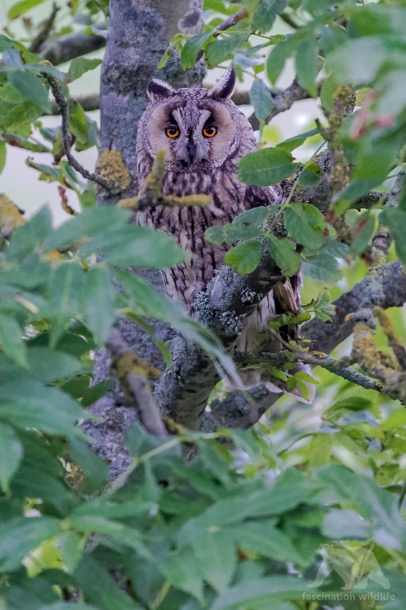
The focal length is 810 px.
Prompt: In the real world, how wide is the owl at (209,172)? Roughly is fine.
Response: The owl at (209,172): about 15 cm.

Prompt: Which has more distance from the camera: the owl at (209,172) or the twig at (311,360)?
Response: The owl, I'd say.

